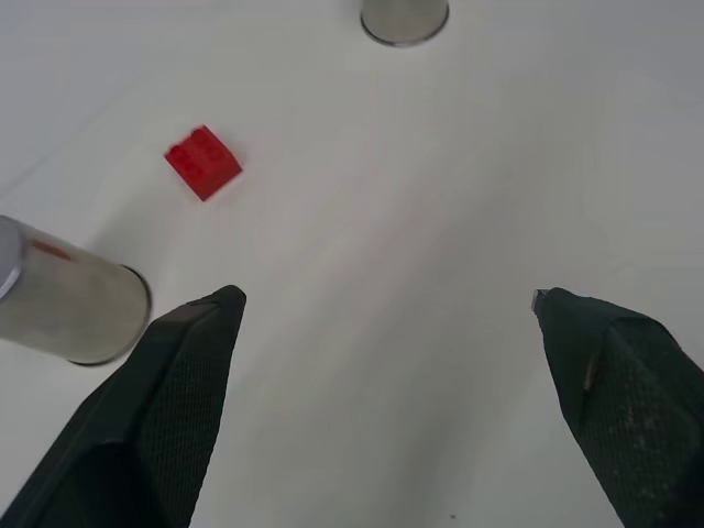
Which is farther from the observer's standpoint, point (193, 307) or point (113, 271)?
point (113, 271)

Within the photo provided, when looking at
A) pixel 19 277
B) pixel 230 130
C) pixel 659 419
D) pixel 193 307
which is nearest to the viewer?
pixel 659 419

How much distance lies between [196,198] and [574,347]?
25.8cm

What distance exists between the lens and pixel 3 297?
0.185 meters

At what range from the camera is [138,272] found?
278 millimetres

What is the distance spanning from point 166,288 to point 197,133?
0.101 m

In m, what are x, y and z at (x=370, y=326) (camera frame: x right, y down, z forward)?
(0.010, 0.033, 0.239)

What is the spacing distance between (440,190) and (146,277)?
0.191 metres

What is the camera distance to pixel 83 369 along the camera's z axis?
26.6 centimetres

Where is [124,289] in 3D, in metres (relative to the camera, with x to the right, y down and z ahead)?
(-0.134, 0.014, 0.255)

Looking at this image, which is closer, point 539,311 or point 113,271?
point 539,311

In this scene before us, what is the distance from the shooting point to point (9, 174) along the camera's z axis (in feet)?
1.063

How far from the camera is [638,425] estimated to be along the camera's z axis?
0.065 metres

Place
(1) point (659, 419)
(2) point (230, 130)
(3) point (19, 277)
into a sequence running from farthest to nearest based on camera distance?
(2) point (230, 130), (3) point (19, 277), (1) point (659, 419)

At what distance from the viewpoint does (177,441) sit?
0.213 feet

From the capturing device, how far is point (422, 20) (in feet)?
0.948

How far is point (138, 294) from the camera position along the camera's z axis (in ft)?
0.870

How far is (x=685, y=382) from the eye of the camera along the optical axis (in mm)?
61

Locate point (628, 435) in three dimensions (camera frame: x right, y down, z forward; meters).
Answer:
(0.043, 0.027, 0.067)

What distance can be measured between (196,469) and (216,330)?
24 mm

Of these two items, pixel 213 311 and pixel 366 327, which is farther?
pixel 366 327

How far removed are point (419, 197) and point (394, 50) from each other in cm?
11.8

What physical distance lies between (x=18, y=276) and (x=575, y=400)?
219mm
